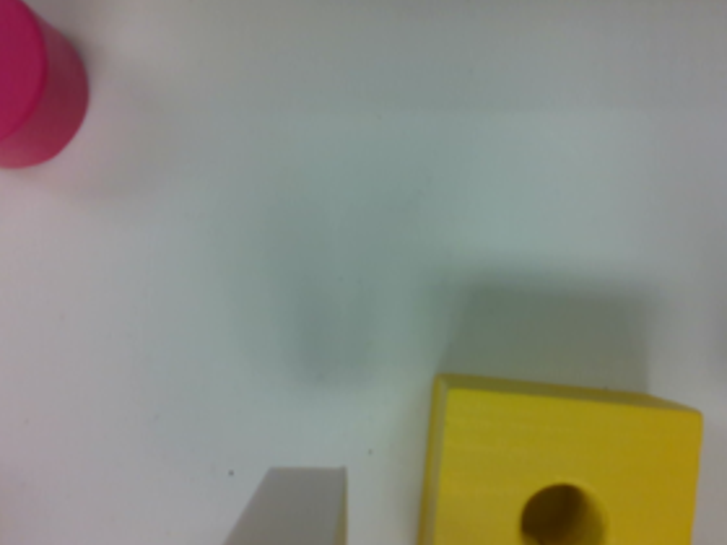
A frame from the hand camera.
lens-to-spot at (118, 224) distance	18 cm
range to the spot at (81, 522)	18 cm
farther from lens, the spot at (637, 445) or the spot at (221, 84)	The spot at (221, 84)
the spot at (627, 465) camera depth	15 cm
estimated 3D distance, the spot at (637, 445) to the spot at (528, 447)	2 cm
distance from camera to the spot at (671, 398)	18 cm
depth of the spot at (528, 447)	15 cm
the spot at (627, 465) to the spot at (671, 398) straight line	4 cm
